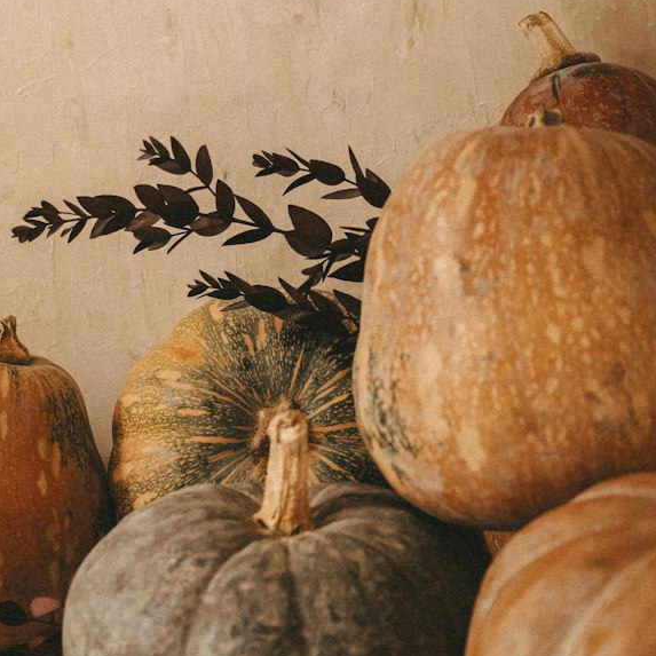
(1) Tell me the distance from the camera to the green striped pumpkin at pixel <234, 405>.
Solution: 1.34m.
(2) How far does the camera sit from the point at <149, 5>?
Solution: 1.50m.
(3) the depth at the pumpkin at pixel <275, 633>?
Solution: 1.09m.
(4) how far is the green striped pumpkin at pixel <234, 405> from the point at <149, 5> in real life
Solution: 0.34m.
(5) Depth of the point at <165, 602> from the viewer?
Solution: 1.12m.
